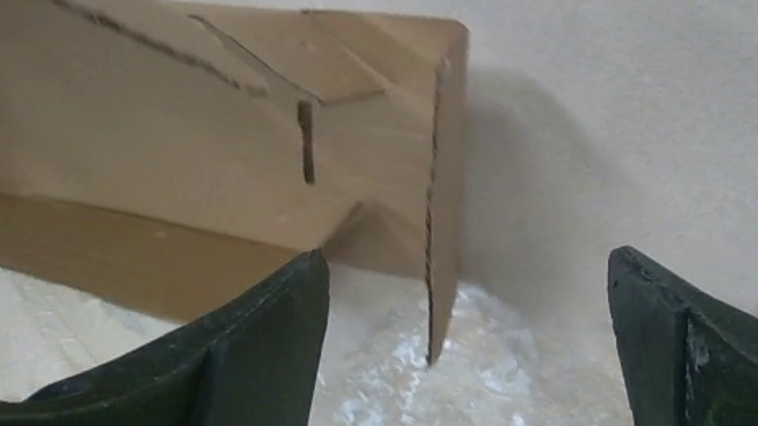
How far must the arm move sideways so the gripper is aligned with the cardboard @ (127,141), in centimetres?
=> 12.8 cm left
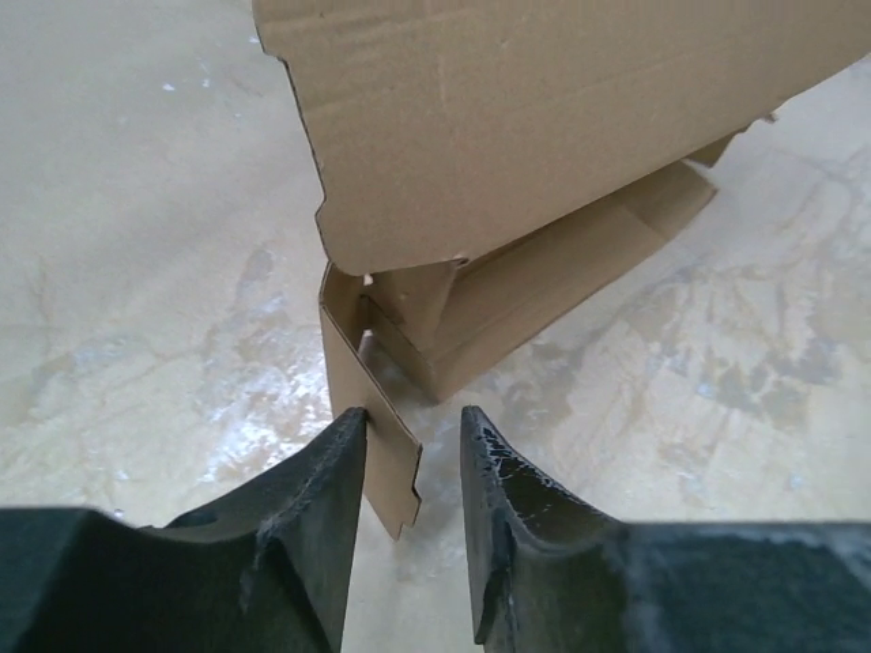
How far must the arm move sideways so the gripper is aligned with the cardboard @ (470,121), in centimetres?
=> 1.5 cm right
